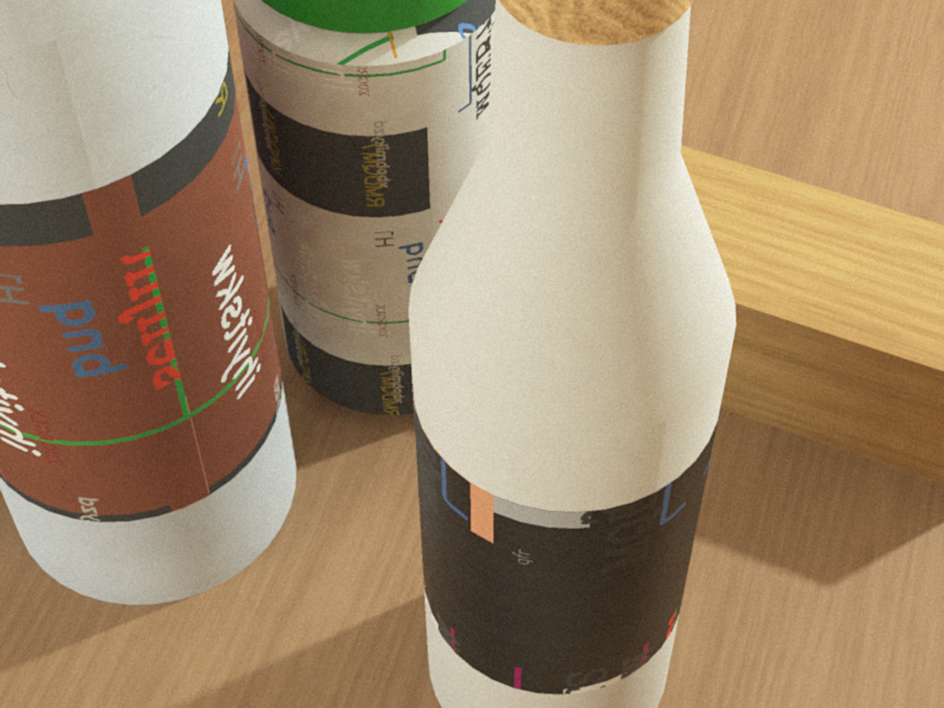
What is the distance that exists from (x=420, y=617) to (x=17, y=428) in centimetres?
11.5

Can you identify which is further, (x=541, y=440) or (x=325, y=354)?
(x=325, y=354)

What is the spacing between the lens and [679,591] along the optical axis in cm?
35.3

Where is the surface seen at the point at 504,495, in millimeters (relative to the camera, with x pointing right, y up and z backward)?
(6, -26, -299)

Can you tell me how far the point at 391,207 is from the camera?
380 mm

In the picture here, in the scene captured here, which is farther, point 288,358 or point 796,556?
point 288,358

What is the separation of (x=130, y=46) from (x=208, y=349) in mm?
88

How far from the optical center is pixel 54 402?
34.7 centimetres

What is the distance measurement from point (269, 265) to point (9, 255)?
0.591 feet

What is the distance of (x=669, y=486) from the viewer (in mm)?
303

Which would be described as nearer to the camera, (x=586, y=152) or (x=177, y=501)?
(x=586, y=152)

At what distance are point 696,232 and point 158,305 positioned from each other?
11.8cm

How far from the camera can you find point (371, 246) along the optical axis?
39.1 centimetres

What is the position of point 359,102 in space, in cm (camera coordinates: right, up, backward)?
(-2.4, 5.5, -35.4)

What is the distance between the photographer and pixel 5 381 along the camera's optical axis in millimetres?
345

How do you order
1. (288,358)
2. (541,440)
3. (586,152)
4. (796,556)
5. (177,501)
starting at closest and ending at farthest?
(586,152) → (541,440) → (177,501) → (796,556) → (288,358)

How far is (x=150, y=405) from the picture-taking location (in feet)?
1.161

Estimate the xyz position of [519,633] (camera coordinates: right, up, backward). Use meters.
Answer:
(0.010, -0.058, -0.338)

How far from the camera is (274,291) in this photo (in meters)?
0.481

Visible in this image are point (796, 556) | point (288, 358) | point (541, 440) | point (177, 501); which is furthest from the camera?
point (288, 358)

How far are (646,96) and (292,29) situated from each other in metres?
0.129

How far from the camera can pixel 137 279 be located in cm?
32.4

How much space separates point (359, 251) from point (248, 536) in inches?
3.19
